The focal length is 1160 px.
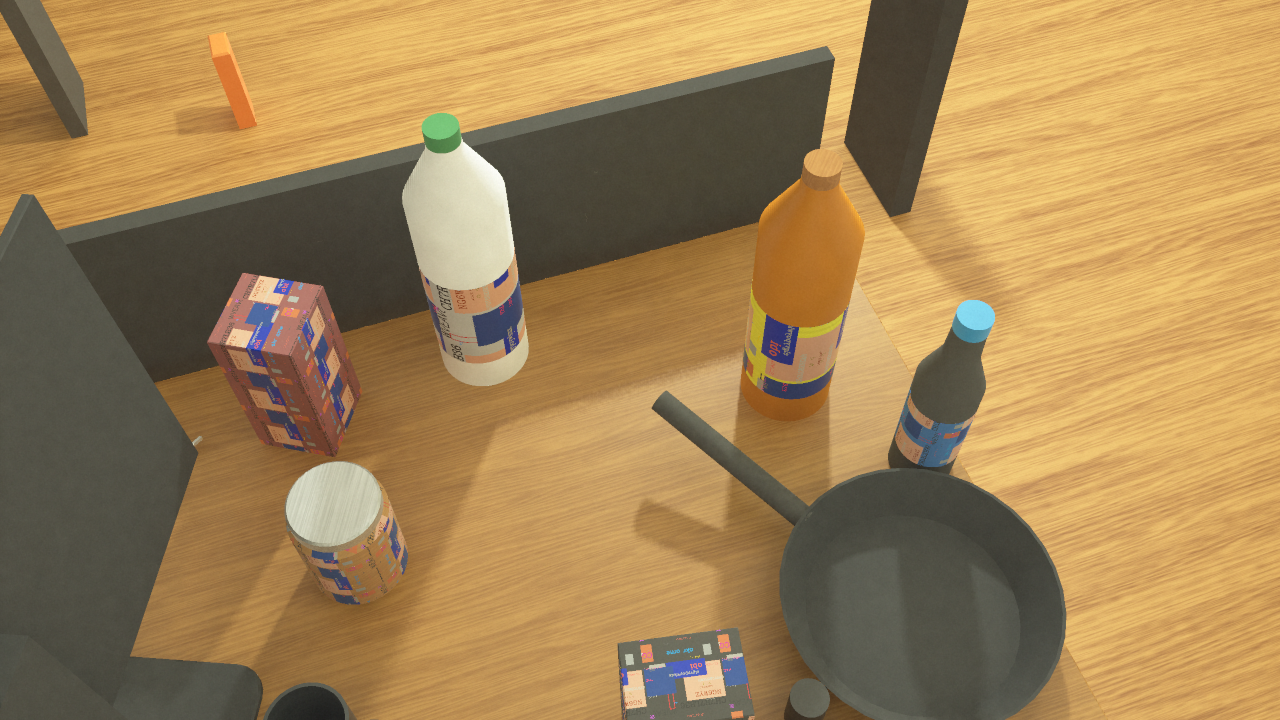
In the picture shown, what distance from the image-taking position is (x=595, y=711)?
3.183 ft

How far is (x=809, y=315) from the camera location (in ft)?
3.24

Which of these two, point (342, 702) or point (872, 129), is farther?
point (872, 129)

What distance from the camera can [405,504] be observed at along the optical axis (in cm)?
108.1

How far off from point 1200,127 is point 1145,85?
0.16m

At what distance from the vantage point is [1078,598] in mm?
1953

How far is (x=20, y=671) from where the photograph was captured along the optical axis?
0.71 metres

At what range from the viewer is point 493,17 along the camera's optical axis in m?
2.81

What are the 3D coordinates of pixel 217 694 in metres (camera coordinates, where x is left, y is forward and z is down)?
(0.353, 0.970, 0.280)

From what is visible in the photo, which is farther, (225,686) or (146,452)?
(225,686)

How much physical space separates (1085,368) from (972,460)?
1.047 ft

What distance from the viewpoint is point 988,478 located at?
2.08 m

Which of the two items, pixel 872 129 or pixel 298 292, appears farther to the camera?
pixel 872 129

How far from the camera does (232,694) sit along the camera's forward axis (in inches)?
38.20

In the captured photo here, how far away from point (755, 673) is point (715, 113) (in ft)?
1.78

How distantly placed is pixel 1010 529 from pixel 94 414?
753 mm

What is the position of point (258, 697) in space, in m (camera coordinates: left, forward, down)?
(0.319, 0.970, 0.282)
